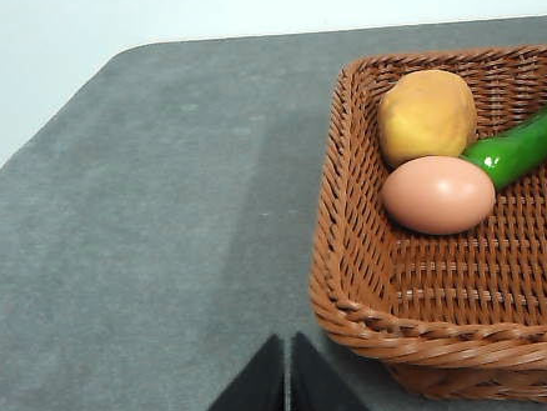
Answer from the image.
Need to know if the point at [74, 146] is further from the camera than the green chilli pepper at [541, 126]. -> Yes
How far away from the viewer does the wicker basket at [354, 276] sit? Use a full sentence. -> The estimated depth of the wicker basket at [354, 276] from the camera is 9.7 inches.
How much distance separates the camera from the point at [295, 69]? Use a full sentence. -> The depth of the point at [295, 69] is 24.2 inches.
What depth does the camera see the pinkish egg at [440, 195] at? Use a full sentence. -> The distance from the camera to the pinkish egg at [440, 195] is 11.6 inches.
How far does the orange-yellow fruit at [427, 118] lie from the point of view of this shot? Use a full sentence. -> The distance from the camera to the orange-yellow fruit at [427, 118] comes out to 13.2 inches.
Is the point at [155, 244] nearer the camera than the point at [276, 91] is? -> Yes
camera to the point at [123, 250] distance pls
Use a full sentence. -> As far as I can tell, the point at [123, 250] is 14.2 inches from the camera.
